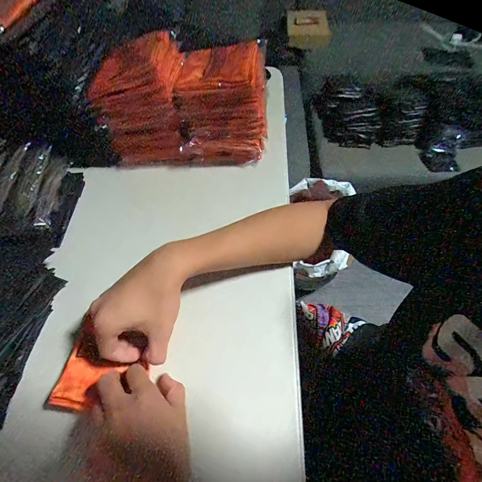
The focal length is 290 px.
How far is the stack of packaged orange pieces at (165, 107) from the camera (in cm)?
50.5
